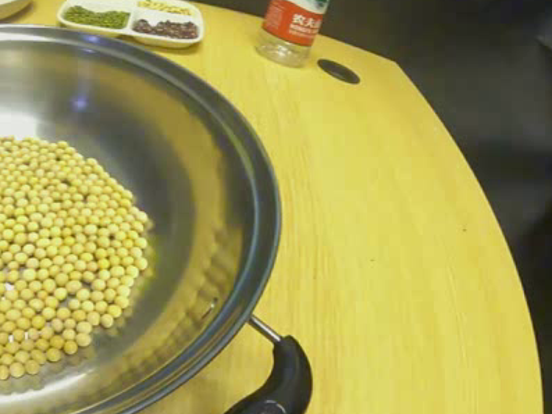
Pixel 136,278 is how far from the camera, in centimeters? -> 19.1
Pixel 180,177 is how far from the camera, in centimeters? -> 21.5
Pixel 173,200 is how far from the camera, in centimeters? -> 21.2
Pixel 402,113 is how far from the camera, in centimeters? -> 51.6
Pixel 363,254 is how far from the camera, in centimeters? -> 29.6
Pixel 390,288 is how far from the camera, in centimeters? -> 28.4
